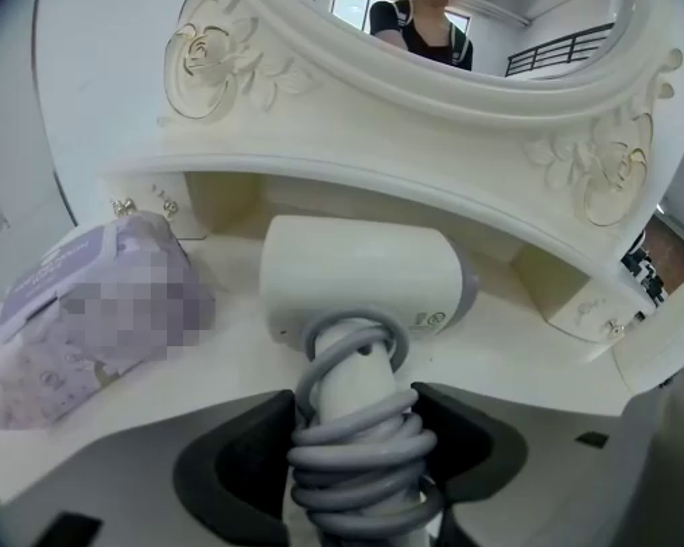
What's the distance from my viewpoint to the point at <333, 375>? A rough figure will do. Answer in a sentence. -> That's 76mm.
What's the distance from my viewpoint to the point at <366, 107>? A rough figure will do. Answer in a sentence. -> That's 162mm.
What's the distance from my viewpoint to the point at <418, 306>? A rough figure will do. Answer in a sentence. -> That's 103mm.
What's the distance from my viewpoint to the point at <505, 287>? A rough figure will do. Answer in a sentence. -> That's 194mm.
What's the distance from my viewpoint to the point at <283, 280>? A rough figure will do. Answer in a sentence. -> That's 82mm.
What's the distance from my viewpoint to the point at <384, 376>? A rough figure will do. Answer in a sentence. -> That's 75mm.
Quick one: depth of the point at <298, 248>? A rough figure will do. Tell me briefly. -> Around 87mm.
